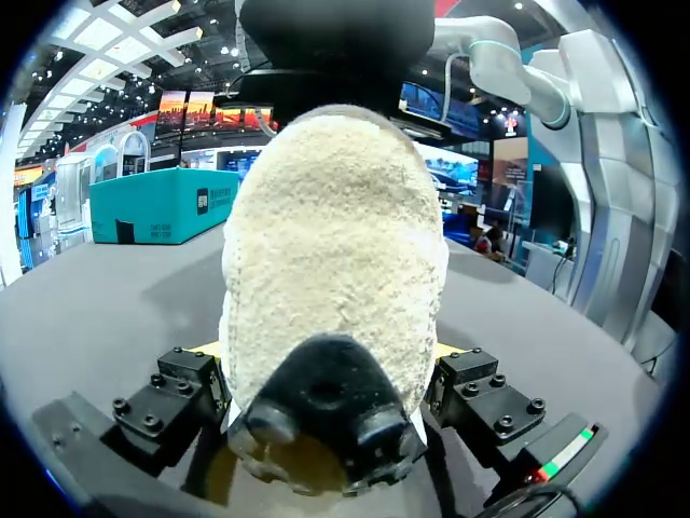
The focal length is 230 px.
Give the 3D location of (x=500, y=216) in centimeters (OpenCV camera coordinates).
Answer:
(253.6, -65.6, 285.7)

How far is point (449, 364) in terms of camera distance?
0.066 metres

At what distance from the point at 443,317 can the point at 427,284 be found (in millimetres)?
154

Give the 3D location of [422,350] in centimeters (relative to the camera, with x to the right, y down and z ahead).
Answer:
(2.4, 2.6, 5.9)

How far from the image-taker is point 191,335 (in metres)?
0.138

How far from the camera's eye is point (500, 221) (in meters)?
2.908

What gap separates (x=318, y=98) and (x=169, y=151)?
630.4cm

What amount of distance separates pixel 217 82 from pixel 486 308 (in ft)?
20.621

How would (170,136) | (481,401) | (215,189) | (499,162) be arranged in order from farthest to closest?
(170,136)
(499,162)
(215,189)
(481,401)

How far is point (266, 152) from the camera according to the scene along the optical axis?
0.204ft

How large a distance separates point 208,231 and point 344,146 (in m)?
0.491

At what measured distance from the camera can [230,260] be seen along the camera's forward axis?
6.0cm

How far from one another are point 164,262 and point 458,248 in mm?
559

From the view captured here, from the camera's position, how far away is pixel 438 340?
0.157 m

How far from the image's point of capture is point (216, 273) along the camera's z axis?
0.248 meters

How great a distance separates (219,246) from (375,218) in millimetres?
362

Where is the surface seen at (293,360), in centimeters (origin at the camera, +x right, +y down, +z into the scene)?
(-1.1, 2.5, 5.2)

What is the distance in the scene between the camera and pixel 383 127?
0.064 m

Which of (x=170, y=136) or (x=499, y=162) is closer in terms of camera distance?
(x=499, y=162)

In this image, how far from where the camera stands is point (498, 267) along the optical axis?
13.81 inches

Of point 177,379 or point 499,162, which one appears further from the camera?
point 499,162

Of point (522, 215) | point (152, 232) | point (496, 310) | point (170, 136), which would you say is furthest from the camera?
point (170, 136)

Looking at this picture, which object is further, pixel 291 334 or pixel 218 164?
pixel 218 164
